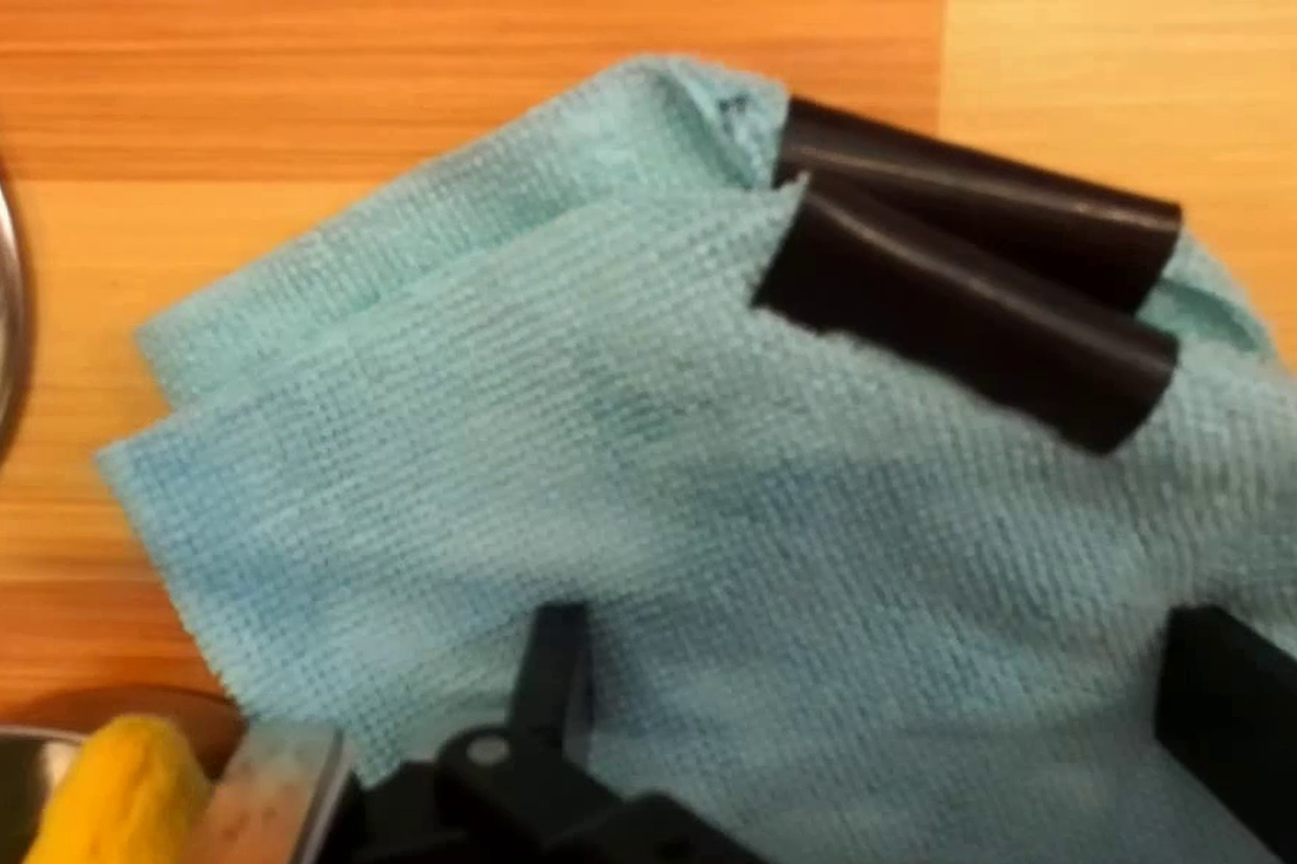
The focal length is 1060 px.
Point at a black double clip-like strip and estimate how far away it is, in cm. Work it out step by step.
Pixel: (972, 257)
Endpoints: (791, 231), (1174, 339)
Span in the image = √((1174 − 791)² + (339 − 231)²) = 398 px
Actual span ≈ 5.3 cm
Depth = focal length × actual span / span in the image = 1060 × 5.3 / 398 = 14.1 cm
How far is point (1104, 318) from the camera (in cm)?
14.1
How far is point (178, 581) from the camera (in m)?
0.159
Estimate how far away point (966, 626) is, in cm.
15.6
